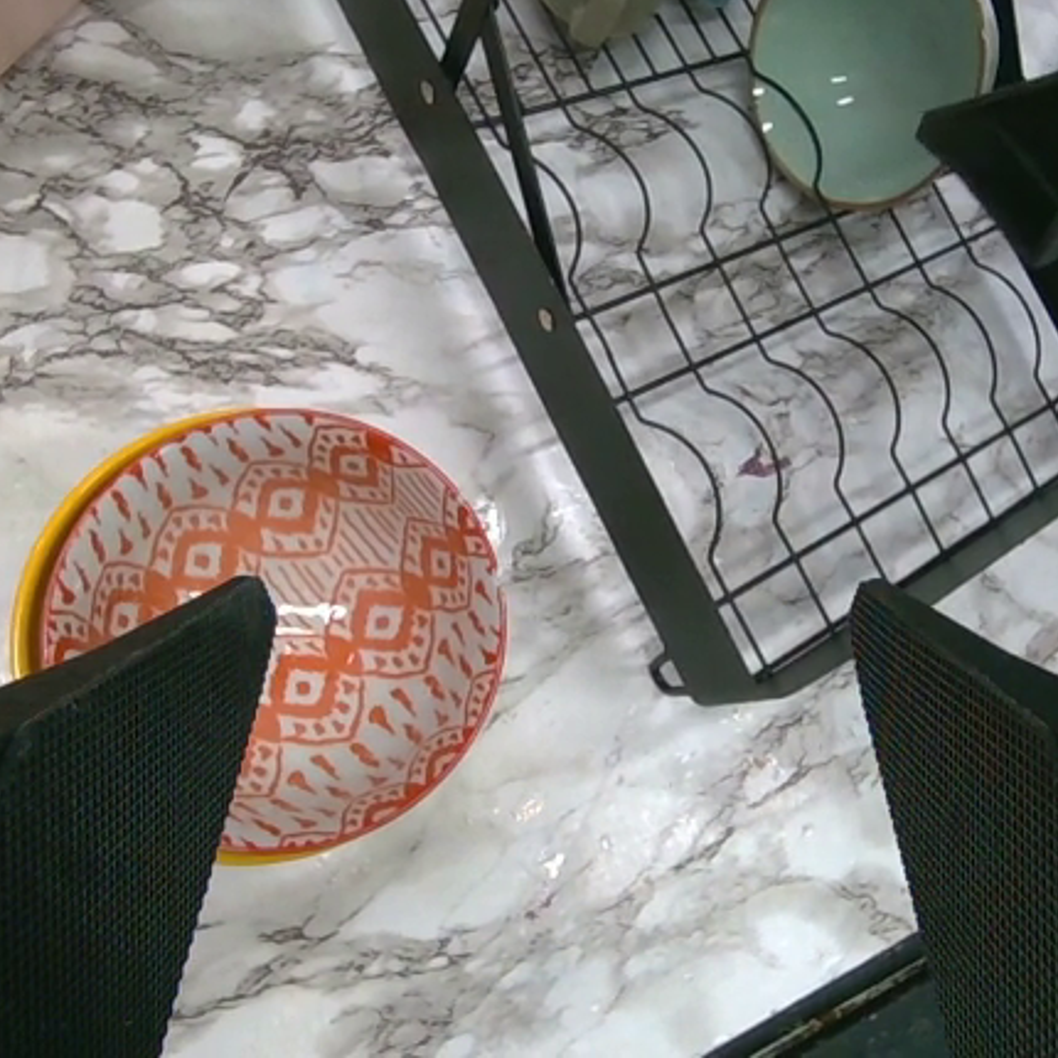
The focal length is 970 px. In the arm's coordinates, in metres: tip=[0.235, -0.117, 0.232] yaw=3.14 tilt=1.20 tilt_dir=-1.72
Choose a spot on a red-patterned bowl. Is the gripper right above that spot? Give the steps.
Red-patterned bowl: pixel (362, 540)
Spot straight below the gripper: (398, 688)
Gap right in the picture: about -0.013 m
Gap up in the picture: about 0.045 m
Picture right, in the arm's axes = (cos(yaw), sin(yaw)) = (cos(3.14), sin(3.14)) = (-1.000, 0.002)
Picture up, in the arm's axes = (-sin(yaw), cos(yaw)) = (-0.002, -1.000)
Move = gap right * picture right + gap up * picture up = -0.013 * (-1.000, 0.002) + 0.045 * (-0.002, -1.000) = (0.013, -0.045) m
Goal = tip + move = (0.235, -0.117) + (0.013, -0.045) = (0.248, -0.162) m
Length of the move = sqrt(0.013^2 + (-0.045)^2) = 0.047 m
Lined up (within 0.02 m)? 0.047 >= 0.02, so no
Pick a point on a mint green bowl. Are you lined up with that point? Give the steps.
Mint green bowl: pixel (872, 23)
Spot straight below the gripper: (398, 688)
Gap right in the picture: about 0.187 m
Gap up in the picture: about 0.289 m
Picture right, in the arm's axes = (cos(yaw), sin(yaw)) = (cos(3.14), sin(3.14)) = (-1.000, 0.002)
Picture up, in the arm's axes = (-sin(yaw), cos(yaw)) = (-0.002, -1.000)
Move = gap right * picture right + gap up * picture up = 0.187 * (-1.000, 0.002) + 0.289 * (-0.002, -1.000) = (-0.188, -0.289) m
Goal = tip + move = (0.235, -0.117) + (-0.188, -0.289) = (0.047, -0.406) m
Length of the move = sqrt((-0.188)^2 + (-0.289)^2) = 0.345 m
Lined up (within 0.02 m)? 0.345 >= 0.02, so no
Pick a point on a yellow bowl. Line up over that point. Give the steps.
Yellow bowl: pixel (45, 552)
Spot straight below the gripper: (398, 688)
Gap right in the picture: about -0.096 m
Gap up in the picture: about 0.029 m
Picture right, in the arm's axes = (cos(yaw), sin(yaw)) = (cos(3.14), sin(3.14)) = (-1.000, 0.002)
Picture up, in the arm's axes = (-sin(yaw), cos(yaw)) = (-0.002, -1.000)
Move = gap right * picture right + gap up * picture up = -0.096 * (-1.000, 0.002) + 0.029 * (-0.002, -1.000) = (0.096, -0.029) m
Goal = tip + move = (0.235, -0.117) + (0.096, -0.029) = (0.331, -0.146) m
Length of the move = sqrt(0.096^2 + (-0.029)^2) = 0.100 m
Lined up to begin with (within 0.02 m)? 0.100 >= 0.02, so no
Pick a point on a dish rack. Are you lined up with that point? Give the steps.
Dish rack: pixel (805, 399)
Spot straight below the gripper: (398, 688)
Gap right in the picture: about 0.189 m
Gap up in the picture: about 0.140 m
Picture right, in the arm's axes = (cos(yaw), sin(yaw)) = (cos(3.14), sin(3.14)) = (-1.000, 0.002)
Picture up, in the arm's axes = (-sin(yaw), cos(yaw)) = (-0.002, -1.000)
Move = gap right * picture right + gap up * picture up = 0.189 * (-1.000, 0.002) + 0.140 * (-0.002, -1.000) = (-0.189, -0.140) m
Goal = tip + move = (0.235, -0.117) + (-0.189, -0.140) = (0.046, -0.257) m
Length of the move = sqrt((-0.189)^2 + (-0.140)^2) = 0.235 m
Lined up (within 0.02 m)? 0.235 >= 0.02, so no
